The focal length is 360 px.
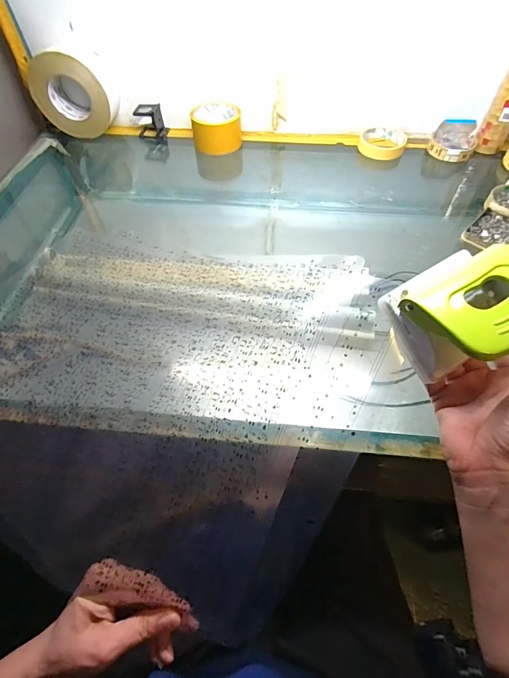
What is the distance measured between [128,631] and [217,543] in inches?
4.02

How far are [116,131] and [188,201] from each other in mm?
221

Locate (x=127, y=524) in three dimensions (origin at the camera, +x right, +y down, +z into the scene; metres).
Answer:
(-0.104, 0.152, 0.290)

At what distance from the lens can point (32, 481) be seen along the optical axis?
0.349 m

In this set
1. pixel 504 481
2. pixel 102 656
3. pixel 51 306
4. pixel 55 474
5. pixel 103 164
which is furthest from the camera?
pixel 103 164

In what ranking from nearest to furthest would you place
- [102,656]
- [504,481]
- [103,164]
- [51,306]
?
[504,481] < [102,656] < [51,306] < [103,164]

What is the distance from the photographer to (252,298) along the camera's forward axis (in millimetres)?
351

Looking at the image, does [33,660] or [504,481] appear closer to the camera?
[504,481]

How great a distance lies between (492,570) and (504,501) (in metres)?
0.052

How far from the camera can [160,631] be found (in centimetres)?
29.5

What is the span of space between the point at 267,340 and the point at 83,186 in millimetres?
800

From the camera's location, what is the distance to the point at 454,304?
9.85 inches

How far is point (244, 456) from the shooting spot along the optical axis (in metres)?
0.280

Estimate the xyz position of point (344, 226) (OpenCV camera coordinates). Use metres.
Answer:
(0.211, -0.264, 0.830)

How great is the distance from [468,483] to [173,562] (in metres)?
0.231

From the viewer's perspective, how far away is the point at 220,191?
0.865 meters

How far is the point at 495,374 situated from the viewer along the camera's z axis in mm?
288

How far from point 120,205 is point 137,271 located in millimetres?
543

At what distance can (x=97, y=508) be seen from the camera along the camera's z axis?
306mm

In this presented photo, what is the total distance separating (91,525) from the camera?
302 mm

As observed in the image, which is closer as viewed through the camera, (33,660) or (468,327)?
(468,327)

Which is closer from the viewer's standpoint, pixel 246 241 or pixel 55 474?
pixel 55 474

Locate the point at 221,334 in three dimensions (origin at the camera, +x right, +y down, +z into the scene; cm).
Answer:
(-3.2, -0.4, 34.3)
